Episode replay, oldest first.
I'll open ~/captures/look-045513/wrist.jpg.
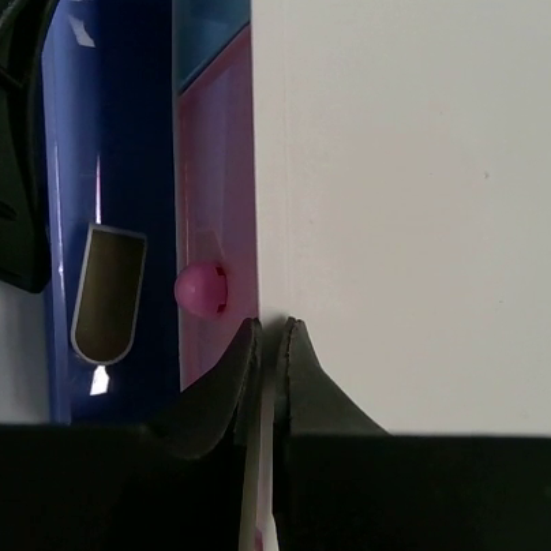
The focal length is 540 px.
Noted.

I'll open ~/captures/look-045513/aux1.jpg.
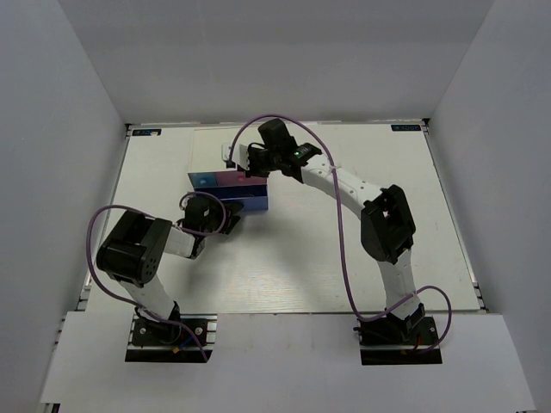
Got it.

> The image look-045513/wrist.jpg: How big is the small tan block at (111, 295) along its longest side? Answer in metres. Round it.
0.07
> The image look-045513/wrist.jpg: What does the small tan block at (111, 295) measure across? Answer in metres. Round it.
0.03
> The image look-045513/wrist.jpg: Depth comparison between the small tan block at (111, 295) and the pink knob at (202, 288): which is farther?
small tan block
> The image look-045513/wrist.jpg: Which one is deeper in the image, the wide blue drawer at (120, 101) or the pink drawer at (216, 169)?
wide blue drawer
